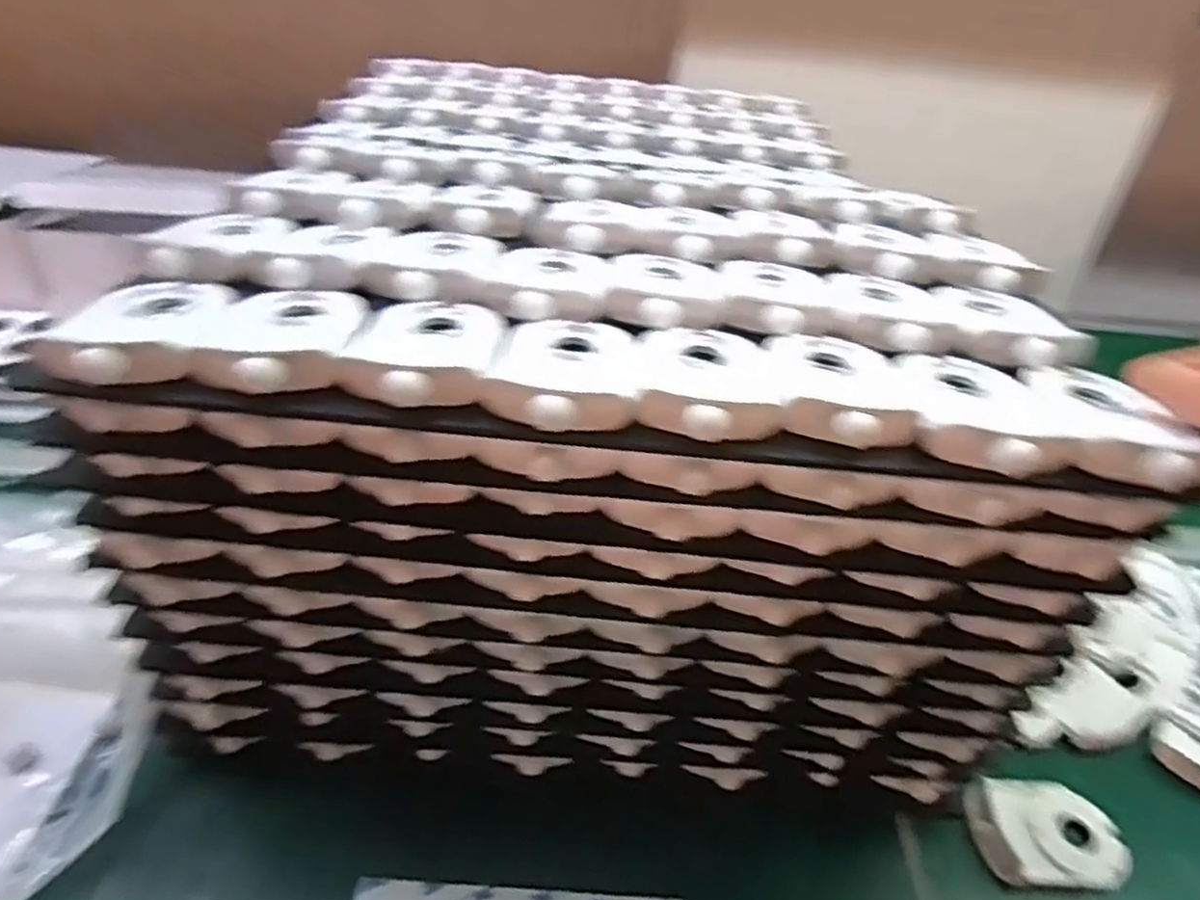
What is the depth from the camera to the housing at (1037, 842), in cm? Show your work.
Edge pixels: (969, 834), (1128, 846)
Physical span across the line of sight ≈ 9.6 cm
Apparent span = √((1128 − 969)² + (846 − 834)²) = 159 px
Focal length ≈ 770 px
Depth = focal length × physical span / apparent span = 770 × 9.6 / 159 = 46.5 cm
